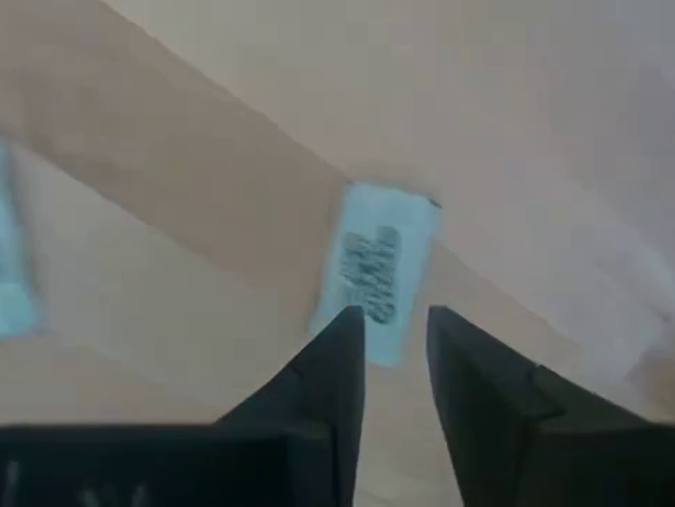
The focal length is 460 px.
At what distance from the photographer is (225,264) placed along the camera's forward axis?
150 mm

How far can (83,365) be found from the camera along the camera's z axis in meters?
0.150

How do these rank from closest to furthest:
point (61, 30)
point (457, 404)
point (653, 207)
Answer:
point (457, 404)
point (61, 30)
point (653, 207)

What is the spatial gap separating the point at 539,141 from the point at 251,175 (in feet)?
0.327

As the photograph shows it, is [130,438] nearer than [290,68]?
Yes

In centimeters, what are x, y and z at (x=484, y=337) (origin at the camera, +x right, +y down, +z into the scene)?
(2.7, 1.5, 8.3)

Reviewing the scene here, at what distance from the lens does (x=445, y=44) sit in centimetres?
14.5

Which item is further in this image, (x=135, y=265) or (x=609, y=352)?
(x=609, y=352)

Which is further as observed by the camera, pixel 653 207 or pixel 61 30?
pixel 653 207

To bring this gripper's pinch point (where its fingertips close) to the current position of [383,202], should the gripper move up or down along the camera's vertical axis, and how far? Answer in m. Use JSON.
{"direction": "up", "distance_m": 0.035}

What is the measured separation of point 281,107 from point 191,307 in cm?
7.1

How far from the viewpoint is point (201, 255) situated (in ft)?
0.487

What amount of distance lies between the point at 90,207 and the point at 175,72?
49 mm

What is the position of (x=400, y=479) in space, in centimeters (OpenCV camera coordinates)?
(2.5, 8.9, 17.7)

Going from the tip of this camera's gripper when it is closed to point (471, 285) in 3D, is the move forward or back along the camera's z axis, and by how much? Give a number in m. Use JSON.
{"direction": "forward", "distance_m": 0.055}

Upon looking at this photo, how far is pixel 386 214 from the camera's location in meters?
0.154

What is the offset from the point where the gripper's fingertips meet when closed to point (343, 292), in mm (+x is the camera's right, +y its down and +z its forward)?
(-10, -5, 49)

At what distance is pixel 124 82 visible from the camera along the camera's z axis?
0.441ft

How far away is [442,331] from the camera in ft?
0.290

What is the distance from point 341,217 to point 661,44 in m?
0.128

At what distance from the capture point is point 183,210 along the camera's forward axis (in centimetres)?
14.4

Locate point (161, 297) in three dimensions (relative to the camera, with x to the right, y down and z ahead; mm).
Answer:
(-58, 15, 149)

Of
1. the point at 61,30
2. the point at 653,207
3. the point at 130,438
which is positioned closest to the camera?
the point at 130,438

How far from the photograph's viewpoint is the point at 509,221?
0.161m

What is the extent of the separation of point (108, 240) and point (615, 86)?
0.178 metres

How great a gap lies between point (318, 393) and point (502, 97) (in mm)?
128

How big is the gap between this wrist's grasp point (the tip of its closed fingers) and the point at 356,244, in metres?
0.051
